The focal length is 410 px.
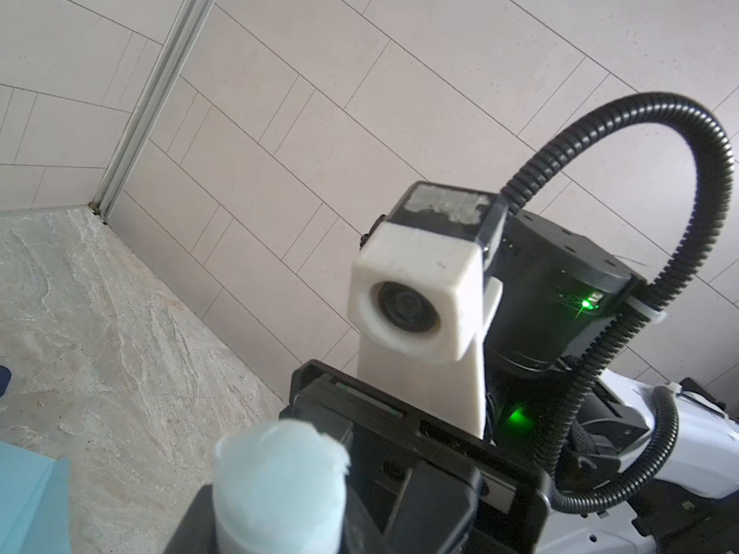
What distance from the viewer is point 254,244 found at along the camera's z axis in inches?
29.81

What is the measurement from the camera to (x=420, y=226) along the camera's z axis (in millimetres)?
125

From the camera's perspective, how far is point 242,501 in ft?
0.218

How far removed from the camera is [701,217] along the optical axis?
171 millimetres

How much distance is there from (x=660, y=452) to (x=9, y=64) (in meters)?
0.753

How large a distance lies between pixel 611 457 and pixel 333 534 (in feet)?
0.800

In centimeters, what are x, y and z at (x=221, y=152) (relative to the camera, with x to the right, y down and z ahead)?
(-28.2, -21.9, 72.8)

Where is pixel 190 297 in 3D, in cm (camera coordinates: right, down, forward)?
(-37.6, 4.3, 79.5)

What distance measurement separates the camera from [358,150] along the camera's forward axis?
2.313 ft

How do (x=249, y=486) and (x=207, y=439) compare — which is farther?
(x=207, y=439)

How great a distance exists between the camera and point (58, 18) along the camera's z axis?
47.2 cm

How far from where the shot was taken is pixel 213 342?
2.321 feet

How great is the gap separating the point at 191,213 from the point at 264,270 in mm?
187

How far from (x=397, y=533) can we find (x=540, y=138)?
655mm

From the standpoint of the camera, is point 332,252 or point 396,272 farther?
point 332,252

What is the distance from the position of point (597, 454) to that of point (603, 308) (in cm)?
10.5

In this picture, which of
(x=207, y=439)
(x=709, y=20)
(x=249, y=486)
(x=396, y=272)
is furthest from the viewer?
(x=709, y=20)

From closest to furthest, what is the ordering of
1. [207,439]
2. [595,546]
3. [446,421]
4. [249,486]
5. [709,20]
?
1. [249,486]
2. [446,421]
3. [595,546]
4. [207,439]
5. [709,20]

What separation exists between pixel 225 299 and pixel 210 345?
11.8 centimetres

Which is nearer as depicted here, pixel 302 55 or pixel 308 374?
pixel 308 374

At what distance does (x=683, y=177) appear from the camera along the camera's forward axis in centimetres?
67.6

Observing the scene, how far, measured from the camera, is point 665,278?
186mm

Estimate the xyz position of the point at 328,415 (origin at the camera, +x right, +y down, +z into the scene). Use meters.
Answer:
(-0.017, 0.049, 0.156)
